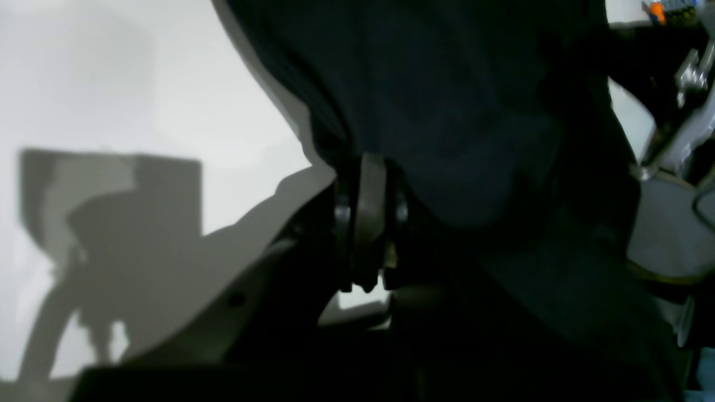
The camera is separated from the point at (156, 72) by 9.8 centimetres.
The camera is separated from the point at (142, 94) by 9.6 centimetres.
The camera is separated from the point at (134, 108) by 9.5 centimetres.
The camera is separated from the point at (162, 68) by 9.9 centimetres.
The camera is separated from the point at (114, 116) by 9.3 centimetres.
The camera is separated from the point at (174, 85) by 10.1 centimetres.
